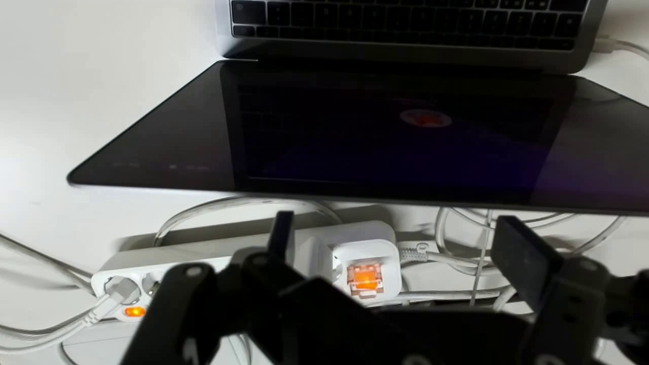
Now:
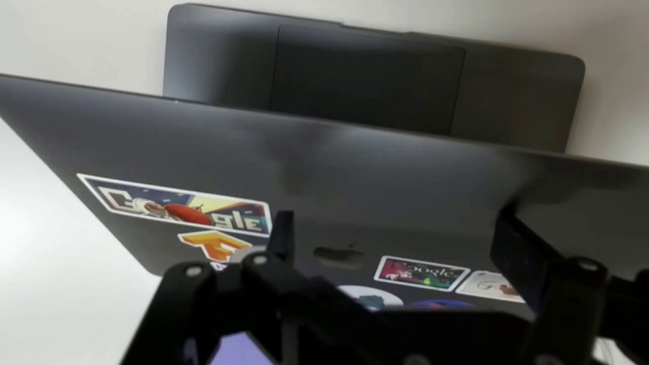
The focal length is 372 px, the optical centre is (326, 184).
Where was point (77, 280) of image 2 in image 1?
[145, 84]
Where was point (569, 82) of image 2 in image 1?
out of view
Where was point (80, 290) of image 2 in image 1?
[150, 95]
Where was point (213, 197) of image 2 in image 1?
out of view
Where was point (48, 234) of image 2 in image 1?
[104, 38]
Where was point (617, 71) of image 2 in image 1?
out of view
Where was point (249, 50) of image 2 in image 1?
out of view
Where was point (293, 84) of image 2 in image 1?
out of view
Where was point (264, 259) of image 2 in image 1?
on the gripper
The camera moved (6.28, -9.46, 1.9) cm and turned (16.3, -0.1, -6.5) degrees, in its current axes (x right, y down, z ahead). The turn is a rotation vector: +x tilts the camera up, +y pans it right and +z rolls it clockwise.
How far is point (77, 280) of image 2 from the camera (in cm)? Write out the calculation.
Same point in image 1: (145, 84)
Lens distortion: small
Without the rotation = (145, 84) rotated by (-16.3, 0.1, 6.5) degrees = (159, 173)
Shift in y = 173 − 280 = -107 px
Pixels from centre = 173 − 184 = -11 px
Depth = (focal length × move down − pixels from centre × move ahead) / shift = (372 × (-9.46) − (-11) × 1.9) / (-107) = (-3519.12 − (-20.9)) / (-107) = -3498.22 / (-107) = 32.7 cm
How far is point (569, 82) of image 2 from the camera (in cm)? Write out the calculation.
Same point in image 1: out of view, so can't triangulate
Estimated depth ≈ 26.6 cm
